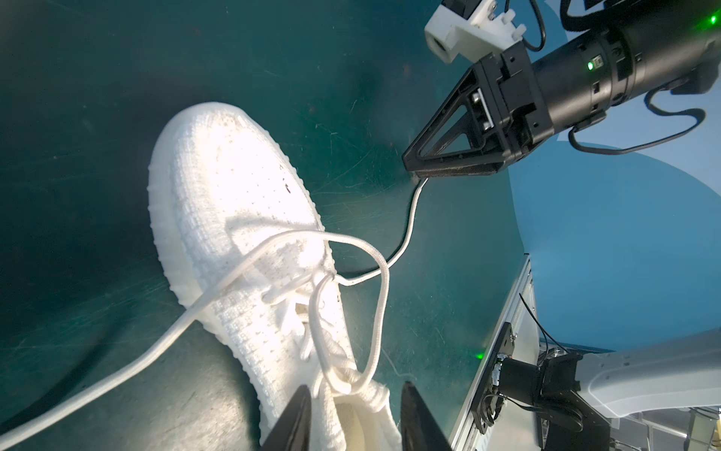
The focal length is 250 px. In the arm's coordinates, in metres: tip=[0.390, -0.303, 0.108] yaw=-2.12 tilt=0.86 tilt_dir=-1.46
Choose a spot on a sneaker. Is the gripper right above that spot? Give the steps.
Sneaker: pixel (229, 196)
Where the gripper would land: (285, 352)
Offset right in the picture ~ -0.024 m
Offset up in the picture ~ 0.074 m
Picture right, in the arm's axes = (cos(yaw), sin(yaw)) = (cos(-2.12), sin(-2.12)) = (-0.522, -0.853)
Picture up, in the arm's axes = (-sin(yaw), cos(yaw)) = (0.853, -0.522)
Move = offset right * picture right + offset up * picture up = -0.024 * (-0.522, -0.853) + 0.074 * (0.853, -0.522) = (0.076, -0.018) m
New position = tip + move = (0.390, -0.303) + (0.076, -0.018) = (0.466, -0.321) m
Distance to move = sqrt(0.076**2 + (-0.018)**2) = 0.078 m
Lined up (within 0.02 m)? 0.078 >= 0.02, so no
